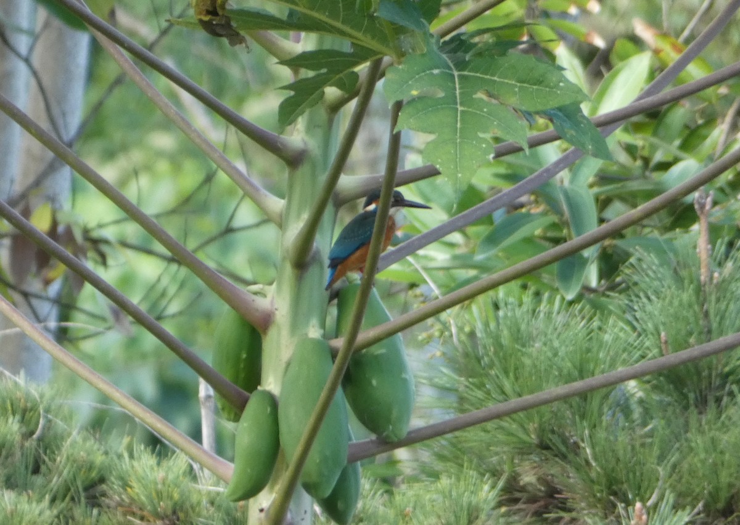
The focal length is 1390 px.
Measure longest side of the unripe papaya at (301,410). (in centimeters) 22 cm.
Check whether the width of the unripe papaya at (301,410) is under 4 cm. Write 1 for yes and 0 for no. 0
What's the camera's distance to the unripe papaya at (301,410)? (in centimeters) 190 cm.
